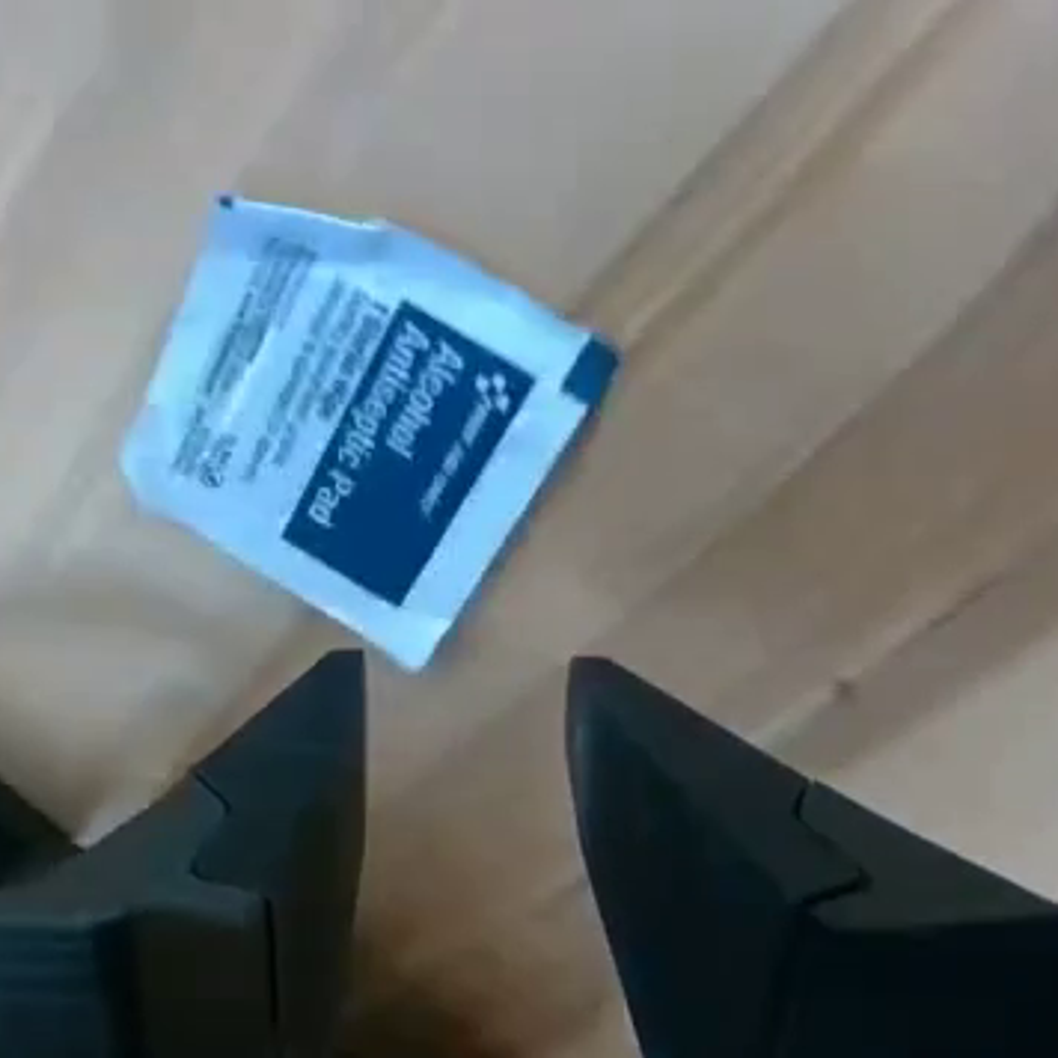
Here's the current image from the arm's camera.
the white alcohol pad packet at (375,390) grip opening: 5cm
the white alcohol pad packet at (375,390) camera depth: 12cm
